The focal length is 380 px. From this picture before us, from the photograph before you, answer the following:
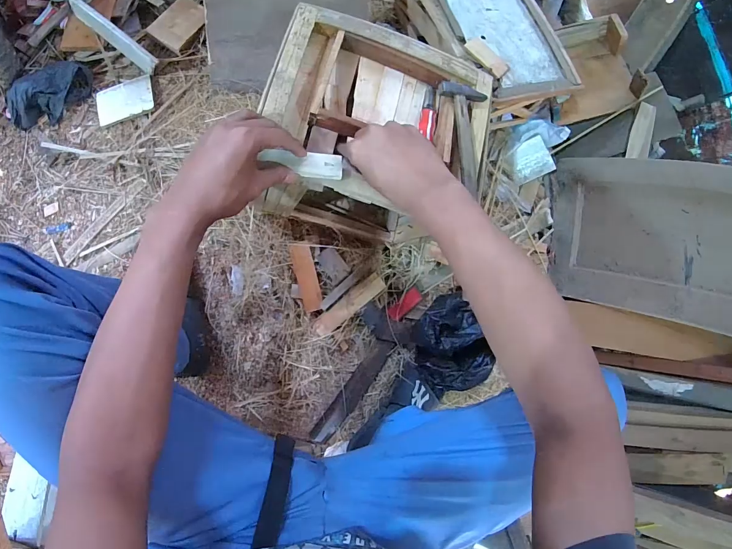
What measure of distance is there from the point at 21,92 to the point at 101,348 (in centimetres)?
65.3

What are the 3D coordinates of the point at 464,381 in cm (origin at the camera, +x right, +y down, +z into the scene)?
(18.9, 19.4, 67.2)

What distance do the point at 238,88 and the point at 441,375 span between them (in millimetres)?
674

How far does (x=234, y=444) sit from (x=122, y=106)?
66.2cm

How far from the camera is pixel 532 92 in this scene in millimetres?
542

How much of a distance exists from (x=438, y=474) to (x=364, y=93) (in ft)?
1.564

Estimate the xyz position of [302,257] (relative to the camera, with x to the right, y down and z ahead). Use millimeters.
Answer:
(-110, -30, 651)

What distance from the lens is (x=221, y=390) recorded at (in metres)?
0.636

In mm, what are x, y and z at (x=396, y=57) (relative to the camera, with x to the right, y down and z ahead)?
(51, -291, 446)

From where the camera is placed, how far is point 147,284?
25.7 cm

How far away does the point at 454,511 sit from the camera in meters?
0.378

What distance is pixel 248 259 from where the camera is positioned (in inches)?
25.35

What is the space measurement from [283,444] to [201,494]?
0.410 ft

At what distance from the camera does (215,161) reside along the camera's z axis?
11.72 inches

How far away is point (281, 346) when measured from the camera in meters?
0.667

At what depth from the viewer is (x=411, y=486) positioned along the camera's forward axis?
1.231 feet

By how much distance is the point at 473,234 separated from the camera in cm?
32.0

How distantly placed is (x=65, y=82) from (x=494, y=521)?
1039 mm
